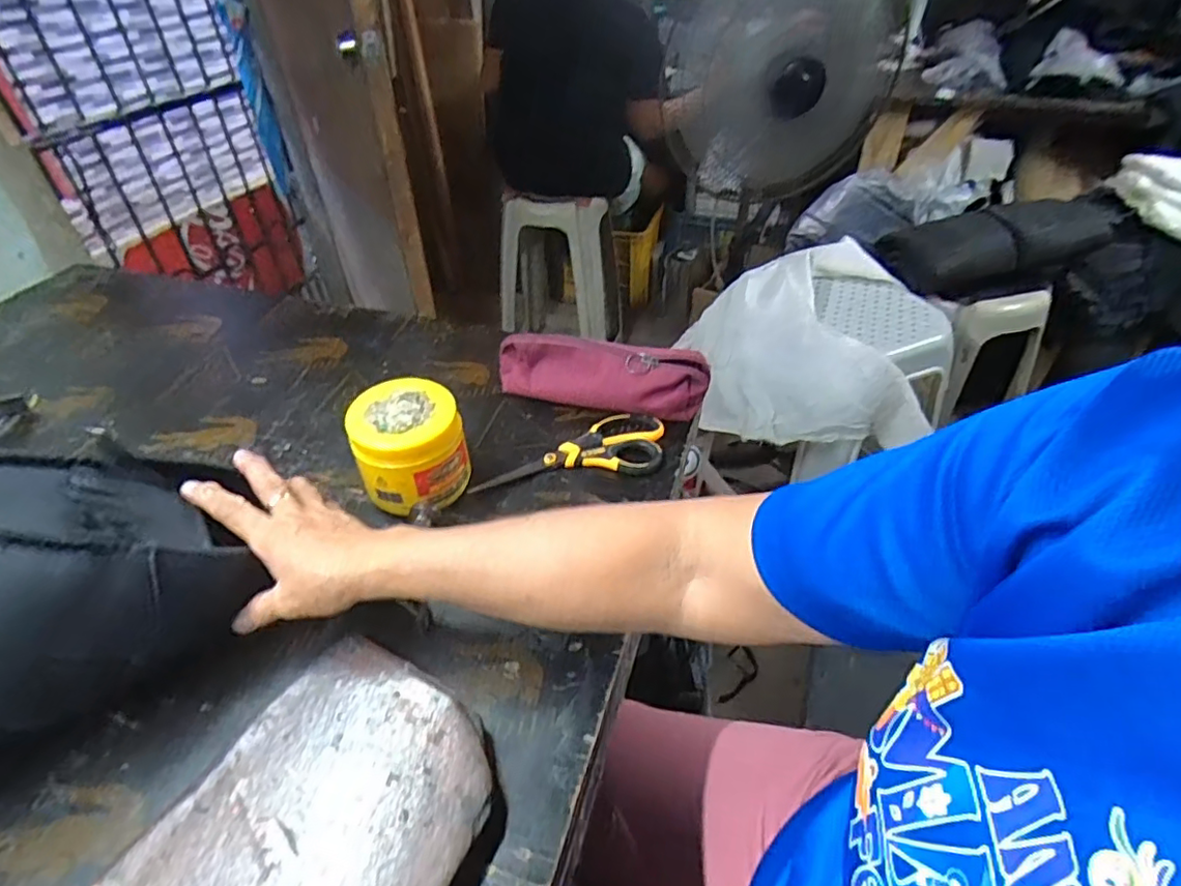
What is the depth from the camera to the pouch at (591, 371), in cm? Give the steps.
Opposite edges: (498, 363), (707, 390)
True size across the view ≈ 22.7 cm
Size in pixels = √((707 - 498)² + (390 - 363)²) = 211 px
Focal length ≈ 620 px
Depth = focal length · true size / size in pixels = 620 · 22.7 / 211 = 66.7 cm
